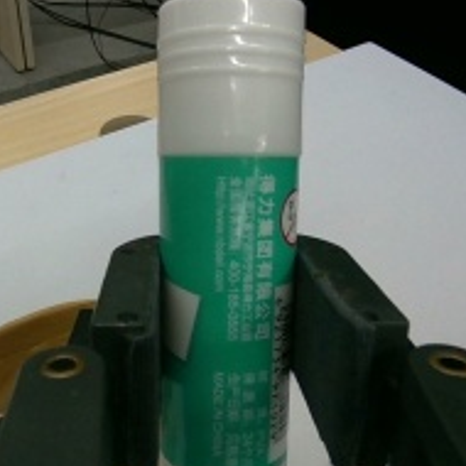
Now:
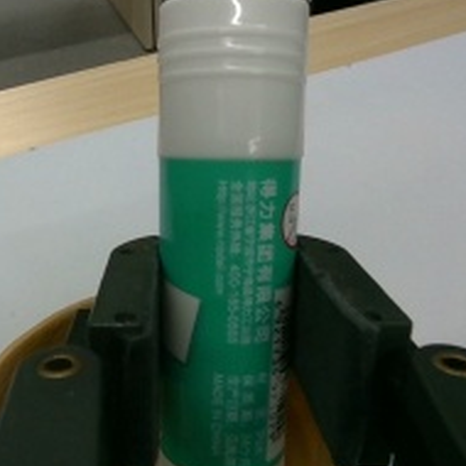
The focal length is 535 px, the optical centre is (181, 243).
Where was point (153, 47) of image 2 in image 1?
[24, 70]
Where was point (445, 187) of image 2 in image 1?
hidden
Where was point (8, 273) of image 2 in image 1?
out of view
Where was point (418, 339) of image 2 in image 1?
hidden
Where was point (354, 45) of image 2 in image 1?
hidden
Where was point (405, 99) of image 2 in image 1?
hidden
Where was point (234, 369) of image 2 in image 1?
moved
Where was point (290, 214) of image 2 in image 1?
on the gripper
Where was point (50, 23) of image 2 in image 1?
out of view
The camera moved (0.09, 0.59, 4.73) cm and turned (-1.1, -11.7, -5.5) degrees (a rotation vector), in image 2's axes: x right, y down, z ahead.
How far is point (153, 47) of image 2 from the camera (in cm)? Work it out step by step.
Match in image 1: (24, 70)
Lens distortion: small
Without the rotation = (24, 70) rotated by (1.1, 11.7, 5.5) degrees = (154, 56)
Shift in y = 56 - 47 = 9 px, too small to triangulate
Depth: about 167.9 cm
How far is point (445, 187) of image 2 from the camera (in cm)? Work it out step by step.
Match in image 1: hidden, so can't triangulate
Depth: about 25.9 cm
